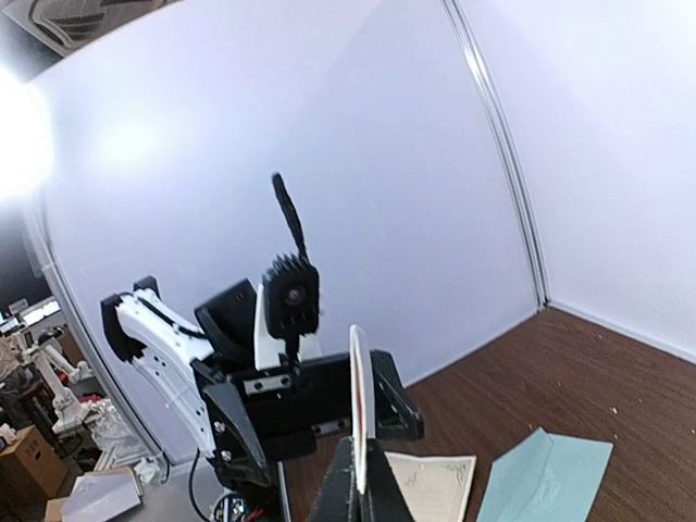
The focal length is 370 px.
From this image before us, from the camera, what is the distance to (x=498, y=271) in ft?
2.751

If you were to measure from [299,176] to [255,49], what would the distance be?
27.7 cm

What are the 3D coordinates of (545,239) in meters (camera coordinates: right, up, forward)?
(0.458, 0.045, 0.799)

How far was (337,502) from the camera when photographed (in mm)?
62

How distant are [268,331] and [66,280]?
632 millimetres

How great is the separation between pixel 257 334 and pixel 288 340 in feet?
0.082

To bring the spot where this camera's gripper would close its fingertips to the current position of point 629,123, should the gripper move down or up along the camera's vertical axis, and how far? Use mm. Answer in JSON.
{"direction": "up", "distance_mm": 275}

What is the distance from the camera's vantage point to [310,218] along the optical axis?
0.706 m

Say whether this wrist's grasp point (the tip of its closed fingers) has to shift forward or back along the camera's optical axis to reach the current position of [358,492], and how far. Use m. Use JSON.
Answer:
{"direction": "back", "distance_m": 0.023}

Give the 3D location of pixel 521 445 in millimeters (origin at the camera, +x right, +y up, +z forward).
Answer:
(239, -266, 443)

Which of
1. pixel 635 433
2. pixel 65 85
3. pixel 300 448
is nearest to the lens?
pixel 300 448

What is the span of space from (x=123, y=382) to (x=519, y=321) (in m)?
0.911

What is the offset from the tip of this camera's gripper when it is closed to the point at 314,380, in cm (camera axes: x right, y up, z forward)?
(-2.9, -3.1, 15.7)

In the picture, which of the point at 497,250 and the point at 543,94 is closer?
the point at 543,94

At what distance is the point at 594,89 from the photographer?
498 millimetres

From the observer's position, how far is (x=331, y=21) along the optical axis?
657mm

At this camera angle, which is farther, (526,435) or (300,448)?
(526,435)

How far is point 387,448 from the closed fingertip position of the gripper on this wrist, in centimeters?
57.3

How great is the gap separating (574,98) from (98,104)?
0.906 m

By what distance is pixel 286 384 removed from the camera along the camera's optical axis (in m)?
0.248

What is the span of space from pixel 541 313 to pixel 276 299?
2.497 feet

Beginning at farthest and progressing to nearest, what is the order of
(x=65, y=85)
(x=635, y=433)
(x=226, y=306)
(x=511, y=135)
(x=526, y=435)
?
(x=511, y=135), (x=65, y=85), (x=526, y=435), (x=635, y=433), (x=226, y=306)

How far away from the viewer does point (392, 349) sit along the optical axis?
793 millimetres

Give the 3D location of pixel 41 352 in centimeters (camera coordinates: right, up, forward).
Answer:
(-112.4, -34.0, 97.1)

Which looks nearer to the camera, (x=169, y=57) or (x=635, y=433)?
(x=635, y=433)

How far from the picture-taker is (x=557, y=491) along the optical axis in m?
0.370

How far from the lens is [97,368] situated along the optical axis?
625 mm
